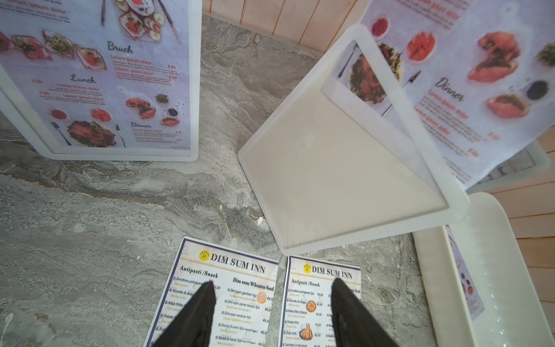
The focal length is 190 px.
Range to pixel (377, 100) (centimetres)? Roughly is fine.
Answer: about 16 centimetres
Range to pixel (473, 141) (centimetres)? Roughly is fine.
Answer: about 13 centimetres
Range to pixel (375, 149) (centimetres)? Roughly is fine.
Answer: about 17 centimetres
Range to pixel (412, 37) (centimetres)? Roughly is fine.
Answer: about 14 centimetres
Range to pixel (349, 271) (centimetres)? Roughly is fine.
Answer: about 32 centimetres
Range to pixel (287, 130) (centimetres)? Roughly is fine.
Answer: about 23 centimetres
